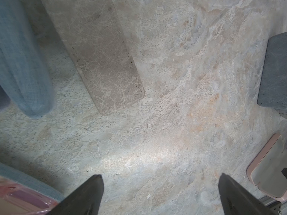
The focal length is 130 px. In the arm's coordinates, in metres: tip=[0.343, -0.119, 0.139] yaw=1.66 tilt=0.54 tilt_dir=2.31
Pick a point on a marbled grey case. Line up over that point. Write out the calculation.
Marbled grey case: at (103, 58)
Spot straight below the gripper: (129, 128)
Error right in the image: about -0.033 m
Error up in the image: about 0.095 m
Image right, in the arm's axes = (cos(yaw), sin(yaw)) = (cos(1.66), sin(1.66)) = (-0.089, 0.996)
Image up, in the arm's axes = (-sin(yaw), cos(yaw)) = (-0.996, -0.089)
Move = error right * image right + error up * image up = -0.033 * (-0.089, 0.996) + 0.095 * (-0.996, -0.089) = (-0.092, -0.041) m
Goal = tip + move = (0.343, -0.119) + (-0.092, -0.041) = (0.251, -0.160) m
Length of the move = sqrt((-0.092)^2 + (-0.041)^2) = 0.101 m
Lined up before the move (within 0.02 m)? 0.101 >= 0.02, so no
